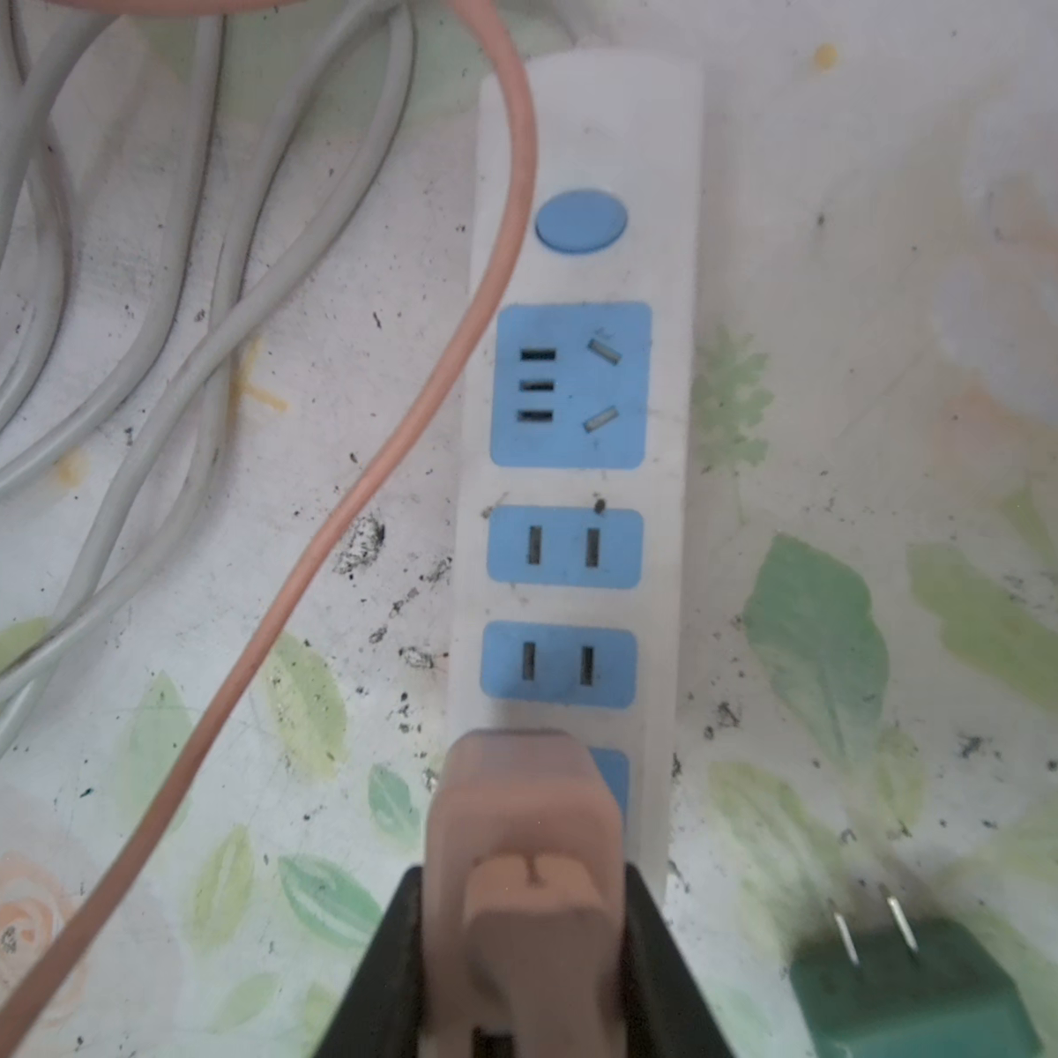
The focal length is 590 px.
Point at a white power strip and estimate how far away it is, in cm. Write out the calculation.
Location: (577, 383)
Edge pixels: (462, 465), (685, 476)
Apparent span = sqrt((685 - 462)**2 + (476 - 465)**2) = 223 px
Actual span ~ 4.9 cm
Depth = focal length * actual span / apparent span = 590 * 4.9 / 223 = 13.0 cm
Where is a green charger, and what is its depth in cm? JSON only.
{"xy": [900, 994], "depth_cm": 12.3}
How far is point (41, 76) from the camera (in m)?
0.164
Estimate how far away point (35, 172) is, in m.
0.186
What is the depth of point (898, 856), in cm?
14.2
